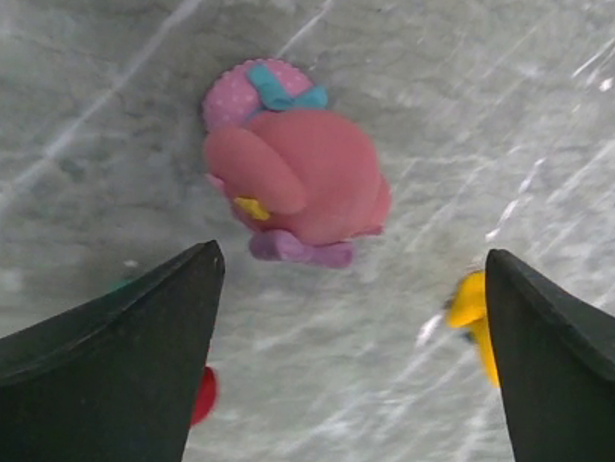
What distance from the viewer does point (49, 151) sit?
0.175 metres

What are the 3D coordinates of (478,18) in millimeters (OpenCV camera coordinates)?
(62, -77, 204)

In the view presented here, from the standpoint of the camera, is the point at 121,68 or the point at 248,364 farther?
the point at 248,364

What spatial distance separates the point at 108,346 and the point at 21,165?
0.334 ft

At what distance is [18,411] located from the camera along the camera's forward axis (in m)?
0.072

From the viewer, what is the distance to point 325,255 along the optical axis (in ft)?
0.541

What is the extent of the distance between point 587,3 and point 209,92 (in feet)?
0.503

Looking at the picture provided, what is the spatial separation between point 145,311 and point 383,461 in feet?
0.871

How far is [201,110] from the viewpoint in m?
0.185

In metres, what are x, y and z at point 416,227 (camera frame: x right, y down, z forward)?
(0.046, -0.002, 0.248)

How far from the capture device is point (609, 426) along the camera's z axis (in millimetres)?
66

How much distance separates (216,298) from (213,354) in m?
0.097

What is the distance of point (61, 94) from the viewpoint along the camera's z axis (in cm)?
16.7

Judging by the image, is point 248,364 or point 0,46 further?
point 248,364

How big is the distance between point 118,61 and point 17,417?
12.0 cm

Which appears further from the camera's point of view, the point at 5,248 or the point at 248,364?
the point at 248,364

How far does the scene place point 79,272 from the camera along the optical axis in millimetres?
200

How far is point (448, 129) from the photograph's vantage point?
0.226m

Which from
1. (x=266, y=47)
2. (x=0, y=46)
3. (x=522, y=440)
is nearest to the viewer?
(x=522, y=440)

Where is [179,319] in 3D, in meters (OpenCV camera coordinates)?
(-0.025, 0.017, 0.123)

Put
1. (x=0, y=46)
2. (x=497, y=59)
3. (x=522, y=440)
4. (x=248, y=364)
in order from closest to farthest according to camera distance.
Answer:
(x=522, y=440)
(x=0, y=46)
(x=497, y=59)
(x=248, y=364)

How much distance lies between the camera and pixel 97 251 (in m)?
0.198

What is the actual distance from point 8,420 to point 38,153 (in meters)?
0.120
